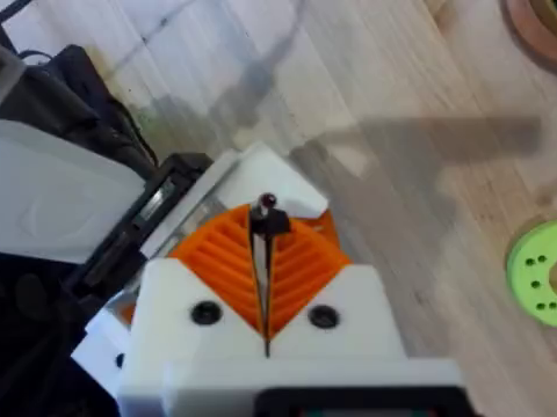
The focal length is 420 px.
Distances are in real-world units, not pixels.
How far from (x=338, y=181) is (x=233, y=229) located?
0.225 meters

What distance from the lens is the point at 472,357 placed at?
392mm

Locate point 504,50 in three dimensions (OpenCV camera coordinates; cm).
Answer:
(17.8, -12.6, 34.3)

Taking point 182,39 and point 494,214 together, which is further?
point 182,39

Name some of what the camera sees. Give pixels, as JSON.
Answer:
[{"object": "small dark screw", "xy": [267, 209]}]

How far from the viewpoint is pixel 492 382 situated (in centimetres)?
39.2

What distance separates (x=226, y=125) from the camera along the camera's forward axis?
400 mm

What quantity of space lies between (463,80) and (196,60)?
23.5 cm

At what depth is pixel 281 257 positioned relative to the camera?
0.556 ft

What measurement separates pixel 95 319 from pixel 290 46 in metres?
0.273

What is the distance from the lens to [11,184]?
0.164 m

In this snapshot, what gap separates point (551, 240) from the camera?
343mm

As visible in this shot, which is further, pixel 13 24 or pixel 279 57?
pixel 13 24

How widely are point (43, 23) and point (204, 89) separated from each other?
0.624 feet

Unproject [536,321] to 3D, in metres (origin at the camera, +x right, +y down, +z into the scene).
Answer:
(0.219, 0.097, 0.374)

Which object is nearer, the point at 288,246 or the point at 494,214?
the point at 288,246

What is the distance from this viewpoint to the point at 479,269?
37.6 cm

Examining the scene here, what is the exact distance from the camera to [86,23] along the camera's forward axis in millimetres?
412
